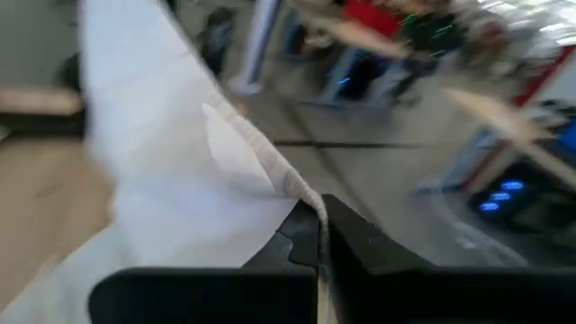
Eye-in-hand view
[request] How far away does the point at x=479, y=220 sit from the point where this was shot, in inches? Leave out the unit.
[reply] 95.0
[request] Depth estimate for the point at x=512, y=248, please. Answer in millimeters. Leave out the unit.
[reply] 2276
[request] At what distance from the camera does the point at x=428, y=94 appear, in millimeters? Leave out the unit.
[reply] 4549
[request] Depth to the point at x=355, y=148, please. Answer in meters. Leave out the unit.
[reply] 2.633
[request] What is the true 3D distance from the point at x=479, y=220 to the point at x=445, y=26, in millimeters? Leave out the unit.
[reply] 2203
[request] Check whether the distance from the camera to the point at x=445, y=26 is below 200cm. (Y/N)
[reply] N
